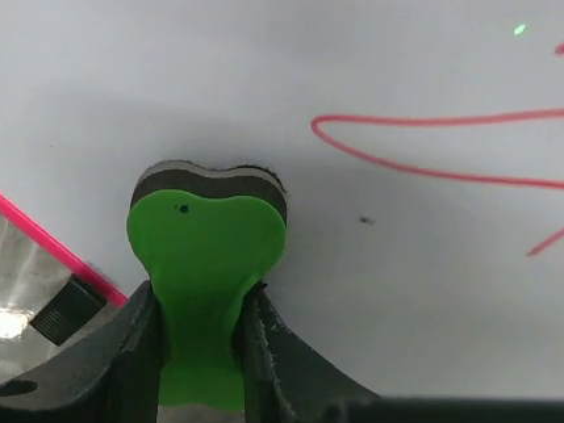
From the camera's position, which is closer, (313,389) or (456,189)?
(313,389)

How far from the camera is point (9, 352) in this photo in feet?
0.576

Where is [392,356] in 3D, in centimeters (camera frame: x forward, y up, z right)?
(16.5, -4.6, 3.5)

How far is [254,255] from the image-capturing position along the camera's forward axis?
12.4cm

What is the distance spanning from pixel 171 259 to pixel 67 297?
7.5 centimetres

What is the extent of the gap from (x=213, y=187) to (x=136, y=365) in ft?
0.158

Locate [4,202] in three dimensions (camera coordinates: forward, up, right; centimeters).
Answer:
(17.1, 0.3, -9.7)

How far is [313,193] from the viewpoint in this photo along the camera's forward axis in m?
0.147

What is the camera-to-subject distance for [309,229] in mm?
149

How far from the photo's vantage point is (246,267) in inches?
4.94

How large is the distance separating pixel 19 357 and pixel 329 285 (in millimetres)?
116

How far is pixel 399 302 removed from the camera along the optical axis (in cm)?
15.8

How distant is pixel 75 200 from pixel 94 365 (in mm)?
107

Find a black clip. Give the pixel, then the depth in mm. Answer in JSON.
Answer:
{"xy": [67, 308], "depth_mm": 176}

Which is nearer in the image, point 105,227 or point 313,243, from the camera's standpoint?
point 313,243

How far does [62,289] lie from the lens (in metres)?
0.175

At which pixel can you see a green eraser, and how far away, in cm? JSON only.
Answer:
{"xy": [203, 244], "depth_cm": 12.2}

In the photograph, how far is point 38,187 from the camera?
17.3 centimetres

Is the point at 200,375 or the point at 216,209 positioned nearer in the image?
the point at 216,209

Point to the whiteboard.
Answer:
(203, 47)
